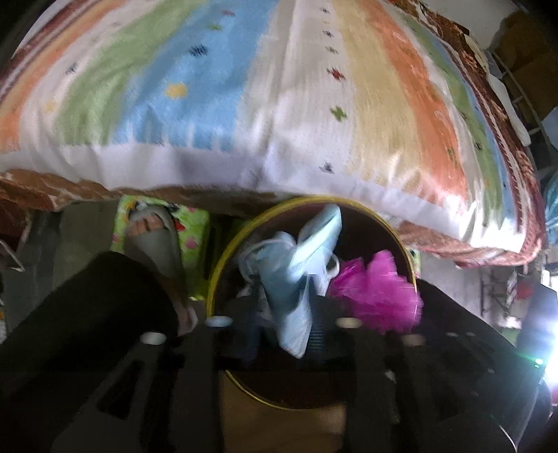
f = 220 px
Operator: what depth is point (257, 414) at
Round it.
Robot: About 21 cm from the camera.
Operator: Measure how far point (141, 139) and point (257, 414) are from each other. Round it.
Robot: Around 35 cm, point to point.
Operator: distance from point (318, 59) to point (192, 92)? Round it.
Robot: Around 14 cm, point to point.
